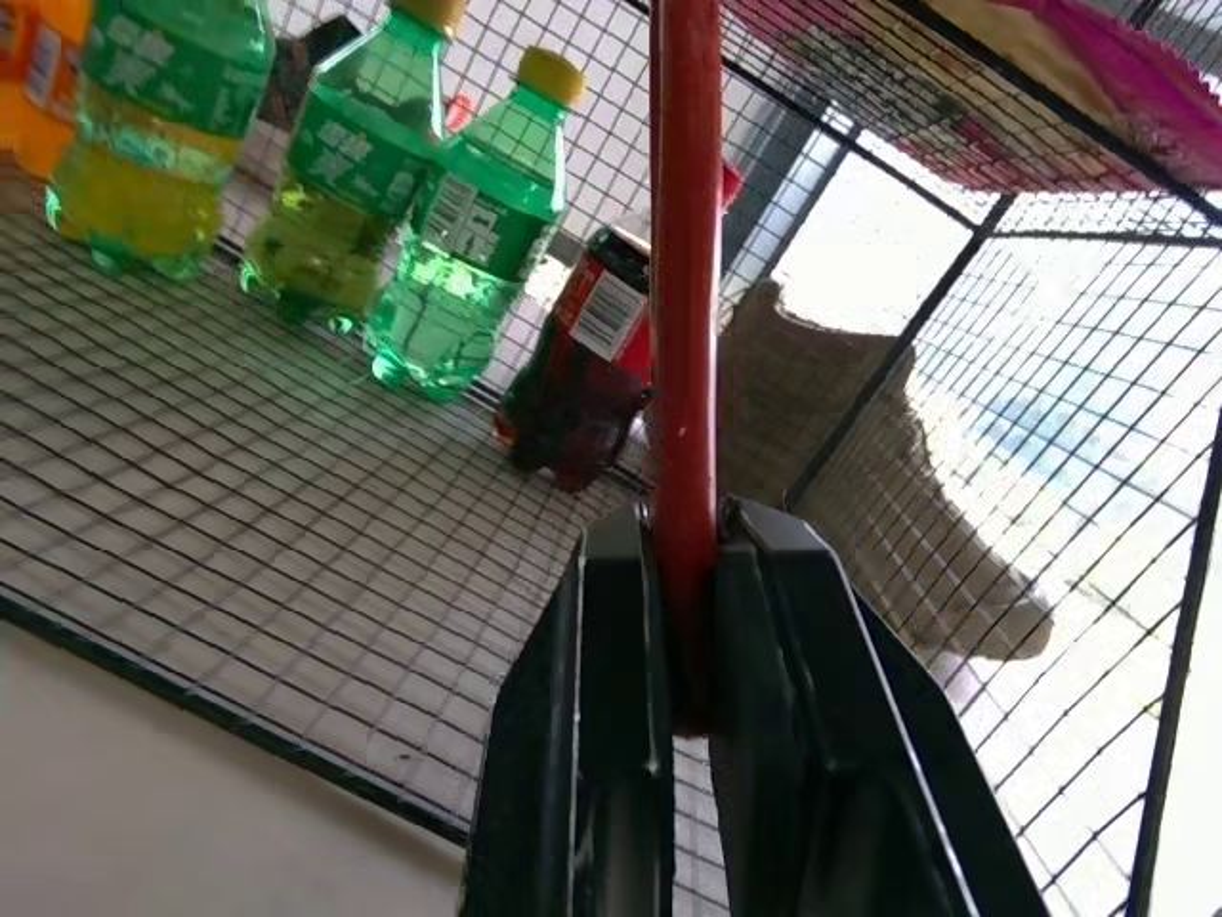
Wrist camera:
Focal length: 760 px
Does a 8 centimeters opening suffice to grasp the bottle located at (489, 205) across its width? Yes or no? Yes
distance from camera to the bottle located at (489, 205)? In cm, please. Maybe 29.6 centimeters.
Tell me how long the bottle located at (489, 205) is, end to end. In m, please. close to 0.145 meters
